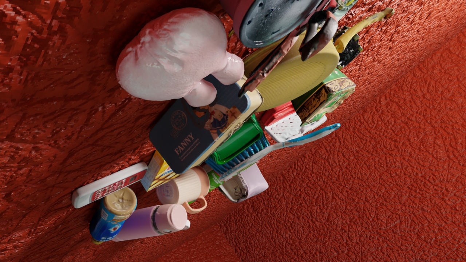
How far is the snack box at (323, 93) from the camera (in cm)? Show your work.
Edges: (298, 115), (349, 79)
Physical size across the view ≈ 13.7 cm
Size in pixels = √((349 − 298)² + (115 − 79)²) = 62 px
Focal length ≈ 330 px
Distance from the camera = focal length × physical size ÷ size in pixels = 330 × 13.7 ÷ 62 = 72.9 cm
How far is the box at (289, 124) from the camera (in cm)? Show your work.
Edges: (271, 137), (325, 115)
Physical size across the view ≈ 15.6 cm
Size in pixels = √((325 − 271)² + (137 − 115)²) = 58 px
Distance from the camera = focal length × physical size ÷ size in pixels = 330 × 15.6 ÷ 58 = 88.8 cm
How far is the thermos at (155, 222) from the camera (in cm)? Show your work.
Edges: (111, 240), (190, 224)
Physical size across the view ≈ 18.4 cm
Size in pixels = √((190 − 111)² + (240 − 224)²) = 81 px
Distance from the camera = focal length × physical size ÷ size in pixels = 330 × 18.4 ÷ 81 = 75.0 cm
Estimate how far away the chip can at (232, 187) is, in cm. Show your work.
Edges: (209, 184), (267, 183)
Physical size across the view ≈ 15.4 cm
Size in pixels = √((267 − 209)² + (184 − 183)²) = 58 px
Distance from the camera = focal length × physical size ÷ size in pixels = 330 × 15.4 ÷ 58 = 87.6 cm
